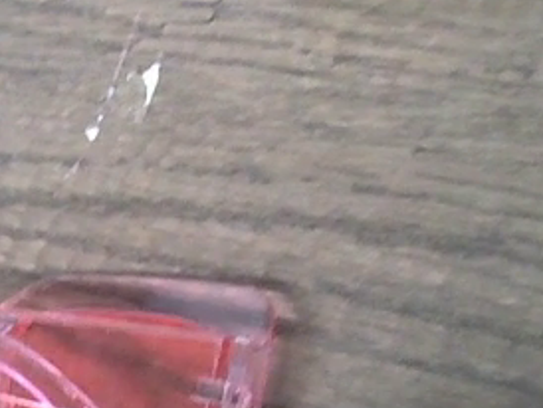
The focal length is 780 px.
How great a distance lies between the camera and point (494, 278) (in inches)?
5.51

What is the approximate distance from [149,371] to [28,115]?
7.8 cm

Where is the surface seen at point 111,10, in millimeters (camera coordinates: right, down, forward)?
(-40, -48, 197)

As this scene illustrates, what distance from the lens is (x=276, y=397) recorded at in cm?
14.3

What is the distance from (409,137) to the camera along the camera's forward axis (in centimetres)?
15.6

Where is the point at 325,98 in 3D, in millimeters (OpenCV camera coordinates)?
(11, -21, 166)

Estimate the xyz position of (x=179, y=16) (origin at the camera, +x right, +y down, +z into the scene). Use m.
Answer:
(-0.022, -0.044, 0.188)

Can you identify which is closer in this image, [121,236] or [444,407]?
[444,407]

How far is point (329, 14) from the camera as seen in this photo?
0.572 ft

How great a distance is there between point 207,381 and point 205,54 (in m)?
0.076

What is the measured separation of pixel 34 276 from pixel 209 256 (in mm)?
44

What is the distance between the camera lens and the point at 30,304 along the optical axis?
170 mm

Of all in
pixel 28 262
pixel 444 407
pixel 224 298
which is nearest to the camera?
pixel 444 407

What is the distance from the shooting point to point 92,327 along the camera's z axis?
161 mm

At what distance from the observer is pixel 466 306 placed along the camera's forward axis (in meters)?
0.139

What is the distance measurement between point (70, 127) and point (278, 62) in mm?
53

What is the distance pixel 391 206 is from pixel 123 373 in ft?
0.204

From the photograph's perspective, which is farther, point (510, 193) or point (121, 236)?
point (121, 236)

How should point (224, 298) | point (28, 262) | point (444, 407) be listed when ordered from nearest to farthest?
1. point (444, 407)
2. point (224, 298)
3. point (28, 262)

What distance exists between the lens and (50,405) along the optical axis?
6.00 inches

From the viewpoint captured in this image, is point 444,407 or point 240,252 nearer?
point 444,407

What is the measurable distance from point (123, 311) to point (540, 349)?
8.1cm

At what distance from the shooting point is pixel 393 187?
0.153 meters
